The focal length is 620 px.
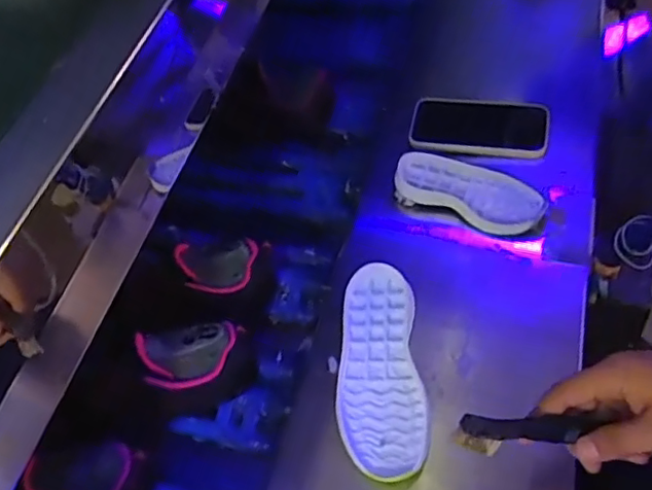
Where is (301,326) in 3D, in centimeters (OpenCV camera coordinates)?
(-2.6, 8.8, 66.6)

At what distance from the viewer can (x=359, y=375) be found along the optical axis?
56.7 cm

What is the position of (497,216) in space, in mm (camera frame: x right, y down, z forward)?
(177, -29, 641)

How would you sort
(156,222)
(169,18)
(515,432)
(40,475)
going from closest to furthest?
1. (515,432)
2. (40,475)
3. (156,222)
4. (169,18)

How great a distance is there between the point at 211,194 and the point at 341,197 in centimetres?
16.9

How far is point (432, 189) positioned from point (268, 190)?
0.218m

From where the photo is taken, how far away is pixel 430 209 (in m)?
0.675

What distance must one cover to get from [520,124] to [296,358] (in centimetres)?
38.0

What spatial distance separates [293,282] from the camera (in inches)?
27.17

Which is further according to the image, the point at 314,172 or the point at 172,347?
the point at 314,172

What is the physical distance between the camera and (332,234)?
79.2cm

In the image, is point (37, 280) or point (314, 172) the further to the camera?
point (37, 280)

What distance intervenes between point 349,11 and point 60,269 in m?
0.612

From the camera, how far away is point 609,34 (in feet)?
3.215

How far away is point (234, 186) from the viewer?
0.798 metres

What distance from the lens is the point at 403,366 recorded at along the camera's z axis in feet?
1.850

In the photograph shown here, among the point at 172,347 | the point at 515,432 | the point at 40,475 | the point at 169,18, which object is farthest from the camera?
the point at 169,18

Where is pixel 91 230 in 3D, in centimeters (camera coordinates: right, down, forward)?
(-33.0, -2.1, 86.9)

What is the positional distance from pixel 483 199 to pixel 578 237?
0.340 ft

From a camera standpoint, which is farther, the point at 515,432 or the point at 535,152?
the point at 535,152

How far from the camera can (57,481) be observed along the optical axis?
512 mm

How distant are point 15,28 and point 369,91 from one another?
0.581m

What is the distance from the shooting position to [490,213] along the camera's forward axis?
648mm
